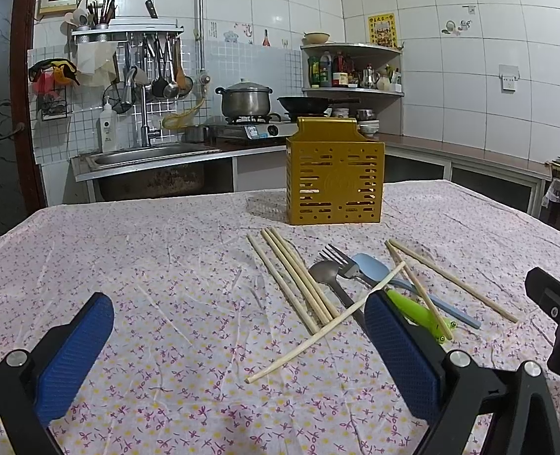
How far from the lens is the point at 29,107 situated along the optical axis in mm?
1008

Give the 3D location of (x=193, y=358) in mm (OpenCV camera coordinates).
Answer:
(-65, 104, 217)

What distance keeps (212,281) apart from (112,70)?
1312 mm

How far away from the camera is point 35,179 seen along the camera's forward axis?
113.9cm

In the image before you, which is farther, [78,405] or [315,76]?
[315,76]

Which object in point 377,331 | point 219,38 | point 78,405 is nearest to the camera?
point 377,331

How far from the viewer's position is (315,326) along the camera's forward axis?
0.841 feet

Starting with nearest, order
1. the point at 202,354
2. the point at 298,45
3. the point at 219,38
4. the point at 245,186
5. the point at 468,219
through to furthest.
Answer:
the point at 202,354 < the point at 468,219 < the point at 245,186 < the point at 219,38 < the point at 298,45

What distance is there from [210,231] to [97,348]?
367 millimetres

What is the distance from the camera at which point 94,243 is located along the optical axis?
1.285 ft

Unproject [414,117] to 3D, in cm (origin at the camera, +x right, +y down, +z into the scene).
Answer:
(100.5, -77.2, 196.8)

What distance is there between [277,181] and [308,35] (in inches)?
48.28

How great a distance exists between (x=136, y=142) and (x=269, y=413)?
1541 mm

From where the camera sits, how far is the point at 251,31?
1658 millimetres

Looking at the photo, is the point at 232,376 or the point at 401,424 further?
the point at 232,376

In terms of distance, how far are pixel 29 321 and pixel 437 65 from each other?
91.70 inches

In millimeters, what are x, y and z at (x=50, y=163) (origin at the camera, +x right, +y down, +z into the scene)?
(-1121, -308, 1172)

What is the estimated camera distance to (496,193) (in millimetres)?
1231

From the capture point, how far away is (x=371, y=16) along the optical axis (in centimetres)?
191.5

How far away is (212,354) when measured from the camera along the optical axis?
0.223m

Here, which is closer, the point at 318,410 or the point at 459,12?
the point at 318,410

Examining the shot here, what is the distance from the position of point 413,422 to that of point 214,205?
487 mm

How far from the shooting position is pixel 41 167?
3.758 ft
